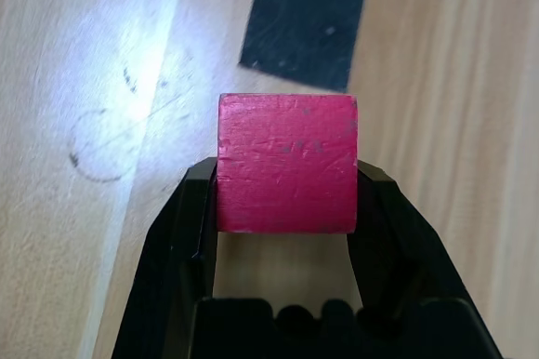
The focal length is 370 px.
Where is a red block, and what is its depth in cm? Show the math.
Pixel: (286, 163)
Endpoints: (217, 163), (357, 163)
Size in the image = 357 - 217 = 140 px
Actual size ~ 4.1 cm
Depth = focal length * actual size / size in the image = 370 * 4.1 / 140 = 10.8 cm
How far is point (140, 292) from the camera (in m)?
0.07
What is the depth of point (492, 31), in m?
0.17
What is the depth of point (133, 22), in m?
0.16
